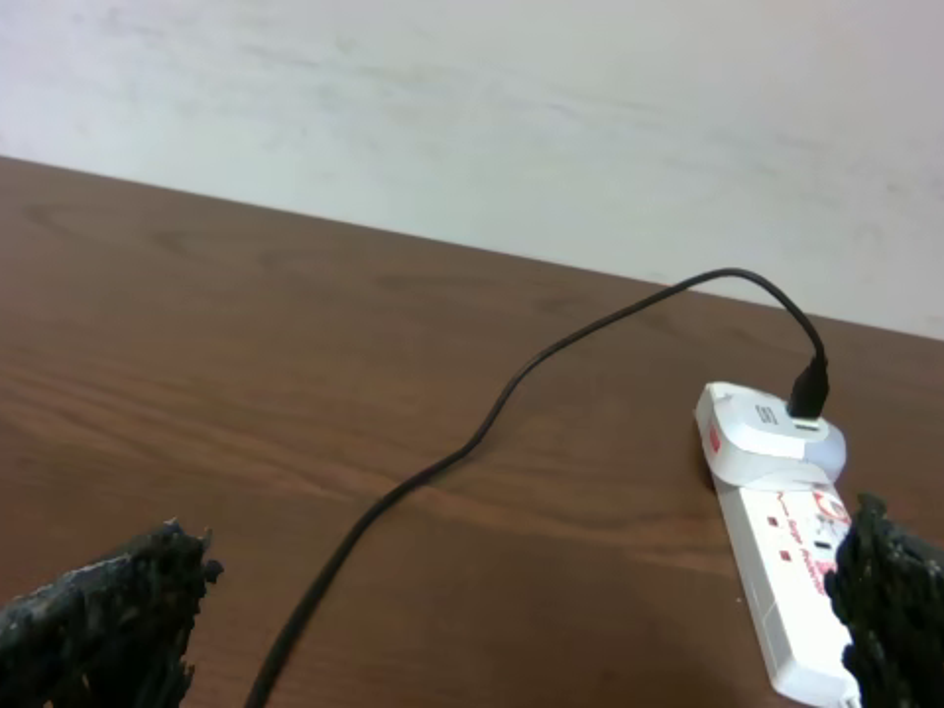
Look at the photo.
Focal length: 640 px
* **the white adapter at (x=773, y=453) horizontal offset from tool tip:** right by 13.8 cm
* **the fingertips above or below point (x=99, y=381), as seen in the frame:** below
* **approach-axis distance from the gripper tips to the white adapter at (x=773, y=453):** 20.6 cm
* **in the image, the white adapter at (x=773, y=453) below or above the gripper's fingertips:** above
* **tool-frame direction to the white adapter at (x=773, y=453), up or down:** down
